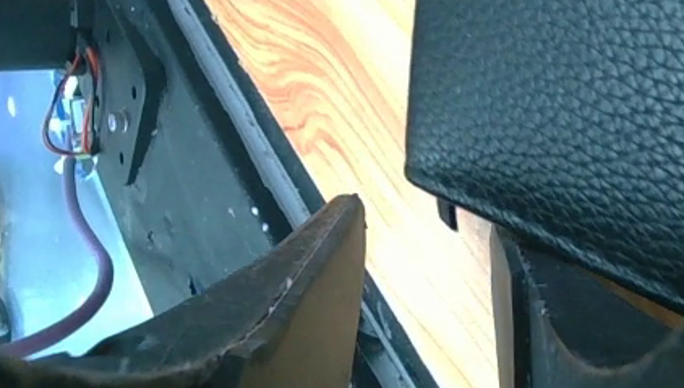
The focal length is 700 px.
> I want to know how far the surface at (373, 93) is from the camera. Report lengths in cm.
18.5cm
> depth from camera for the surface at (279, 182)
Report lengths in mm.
250mm
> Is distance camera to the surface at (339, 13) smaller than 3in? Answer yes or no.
No
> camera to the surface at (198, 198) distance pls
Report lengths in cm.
29.6cm
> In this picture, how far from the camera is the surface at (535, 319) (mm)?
85mm
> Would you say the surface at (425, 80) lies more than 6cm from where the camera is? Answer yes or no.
Yes
